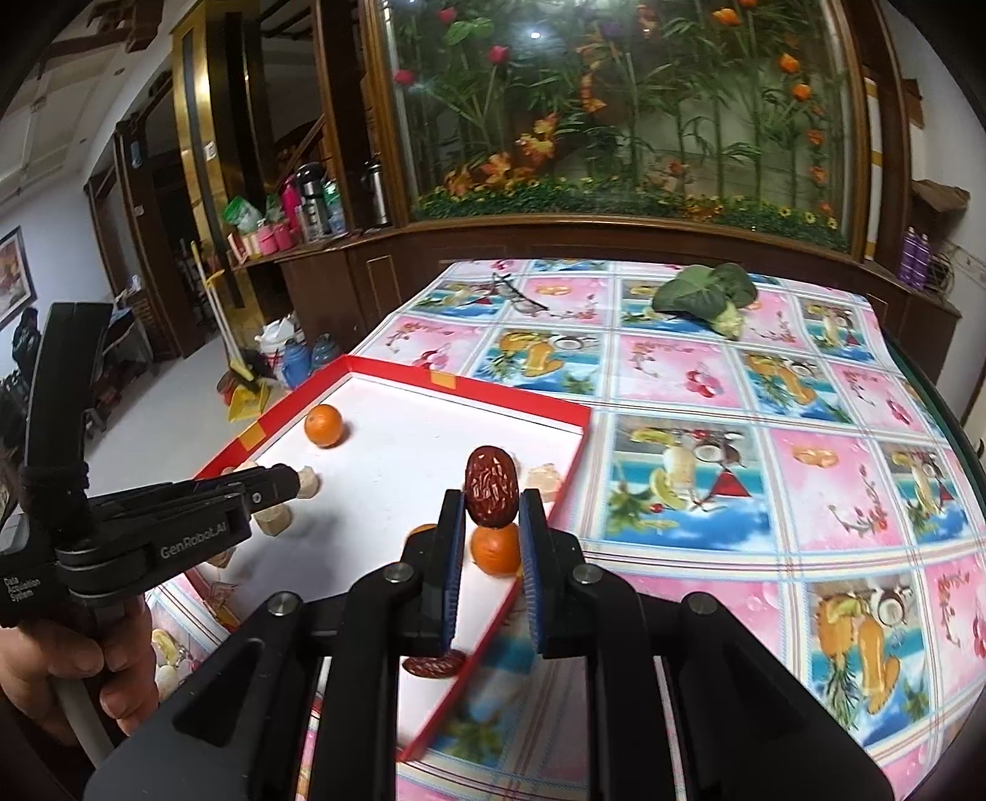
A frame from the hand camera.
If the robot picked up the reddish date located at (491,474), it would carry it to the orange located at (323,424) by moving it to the left in the frame.
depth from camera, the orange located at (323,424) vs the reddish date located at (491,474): farther
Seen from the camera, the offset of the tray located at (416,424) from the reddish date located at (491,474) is 6.0 centimeters left, 0.7 centimeters up and 18.8 centimeters forward.
